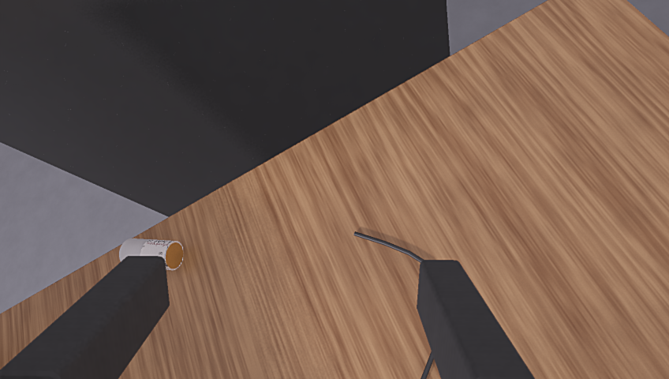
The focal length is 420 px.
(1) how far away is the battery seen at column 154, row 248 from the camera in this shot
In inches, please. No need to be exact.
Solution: 15 in
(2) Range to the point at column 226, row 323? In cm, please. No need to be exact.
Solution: 35 cm
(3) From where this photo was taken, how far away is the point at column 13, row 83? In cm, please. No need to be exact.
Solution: 55 cm
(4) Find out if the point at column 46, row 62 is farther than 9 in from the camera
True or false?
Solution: true
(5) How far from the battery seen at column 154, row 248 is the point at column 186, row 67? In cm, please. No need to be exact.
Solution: 37 cm
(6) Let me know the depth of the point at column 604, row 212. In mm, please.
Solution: 299 mm
